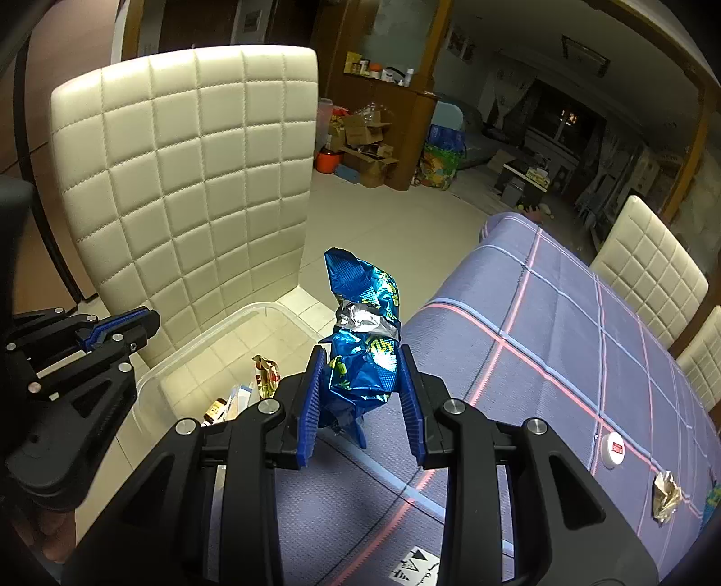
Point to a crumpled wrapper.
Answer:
[667, 494]

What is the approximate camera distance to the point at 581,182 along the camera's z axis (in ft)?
12.56

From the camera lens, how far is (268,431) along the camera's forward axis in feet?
0.23

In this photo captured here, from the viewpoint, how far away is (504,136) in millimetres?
4392

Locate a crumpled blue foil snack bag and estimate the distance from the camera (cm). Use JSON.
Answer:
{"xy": [365, 325], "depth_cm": 11.7}

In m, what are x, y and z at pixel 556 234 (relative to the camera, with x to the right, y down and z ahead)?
(2.342, -0.660, 2.668)

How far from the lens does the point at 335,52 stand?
5.700 feet

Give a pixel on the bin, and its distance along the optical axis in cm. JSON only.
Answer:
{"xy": [188, 355], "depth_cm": 30.8}

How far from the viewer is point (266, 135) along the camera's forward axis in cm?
33.9

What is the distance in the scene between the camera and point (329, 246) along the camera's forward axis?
152.4cm

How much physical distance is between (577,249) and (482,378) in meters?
3.52

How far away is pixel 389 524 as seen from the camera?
11.7cm

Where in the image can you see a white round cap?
(612, 450)

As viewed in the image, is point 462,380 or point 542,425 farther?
point 462,380

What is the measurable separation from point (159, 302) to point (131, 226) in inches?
5.23

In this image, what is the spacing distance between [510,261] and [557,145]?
5989 millimetres

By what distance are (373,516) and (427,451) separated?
0.10 meters

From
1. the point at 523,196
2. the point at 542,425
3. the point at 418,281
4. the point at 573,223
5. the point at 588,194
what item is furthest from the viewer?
the point at 588,194

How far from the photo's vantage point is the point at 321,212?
1758mm

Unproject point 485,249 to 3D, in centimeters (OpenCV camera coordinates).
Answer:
(17.8, -5.7, 36.4)

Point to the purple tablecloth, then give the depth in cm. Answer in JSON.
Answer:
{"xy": [564, 361], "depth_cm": 23.6}

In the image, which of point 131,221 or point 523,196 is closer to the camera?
point 131,221
